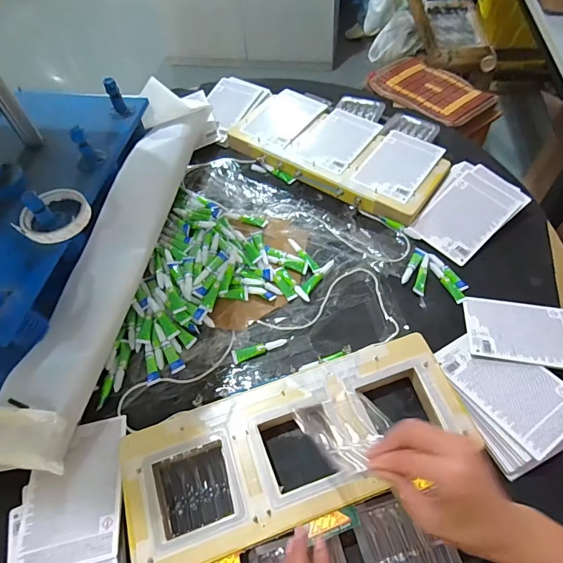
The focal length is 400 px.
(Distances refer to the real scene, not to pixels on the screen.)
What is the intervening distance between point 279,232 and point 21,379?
43.7 centimetres

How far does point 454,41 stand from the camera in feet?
4.82

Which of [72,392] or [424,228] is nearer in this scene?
[72,392]

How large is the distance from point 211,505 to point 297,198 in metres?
0.54

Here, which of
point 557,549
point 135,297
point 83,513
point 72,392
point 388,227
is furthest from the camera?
point 388,227

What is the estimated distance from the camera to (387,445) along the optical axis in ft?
1.11

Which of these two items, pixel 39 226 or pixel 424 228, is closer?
pixel 39 226

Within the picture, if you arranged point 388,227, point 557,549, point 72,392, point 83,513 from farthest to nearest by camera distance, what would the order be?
point 388,227 > point 72,392 > point 83,513 > point 557,549

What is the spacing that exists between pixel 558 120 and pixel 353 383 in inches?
54.13

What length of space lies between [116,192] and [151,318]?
0.678 feet

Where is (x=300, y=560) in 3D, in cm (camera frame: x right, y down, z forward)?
(1.8, 25.8, 36.6)

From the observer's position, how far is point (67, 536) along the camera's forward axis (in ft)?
1.50

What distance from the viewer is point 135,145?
2.295ft

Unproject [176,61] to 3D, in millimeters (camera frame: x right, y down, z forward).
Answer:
(-643, -1358, 2525)

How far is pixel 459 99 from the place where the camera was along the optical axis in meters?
1.18

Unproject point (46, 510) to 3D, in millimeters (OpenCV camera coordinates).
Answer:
(-277, 271, 479)

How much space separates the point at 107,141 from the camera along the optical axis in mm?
678

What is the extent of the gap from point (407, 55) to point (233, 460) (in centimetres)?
141.0

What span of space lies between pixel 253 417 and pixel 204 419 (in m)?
0.06

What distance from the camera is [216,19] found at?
7.540 ft

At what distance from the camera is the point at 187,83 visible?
2.58m

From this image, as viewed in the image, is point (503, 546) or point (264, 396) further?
point (264, 396)

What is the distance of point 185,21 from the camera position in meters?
2.35
